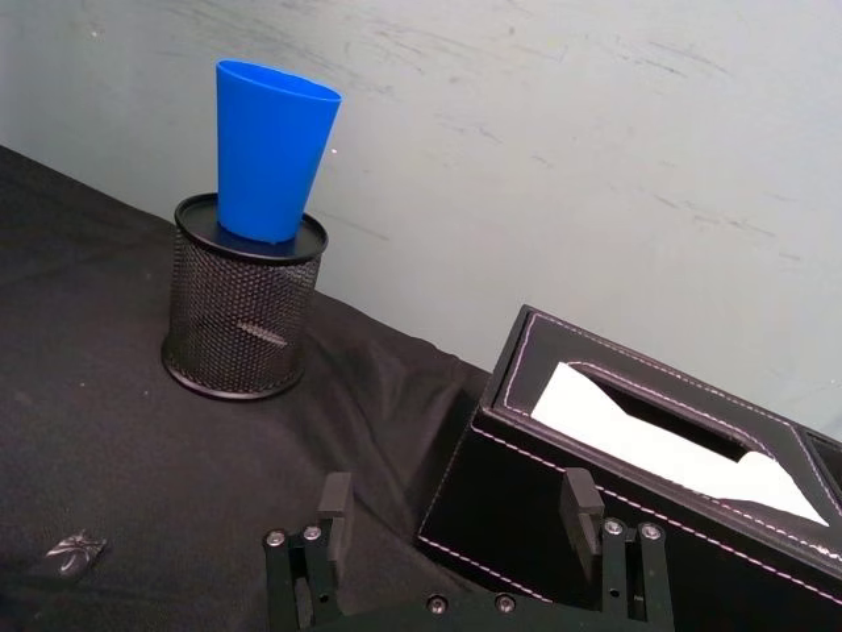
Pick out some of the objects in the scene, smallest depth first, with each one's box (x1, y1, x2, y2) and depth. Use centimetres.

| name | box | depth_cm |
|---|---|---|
| white tissue | [532, 363, 828, 527] | 23.3 |
| black leather tissue box | [418, 307, 842, 632] | 23.4 |
| blue plastic cup | [217, 59, 342, 244] | 24.4 |
| black mesh pen holder | [162, 194, 328, 400] | 27.6 |

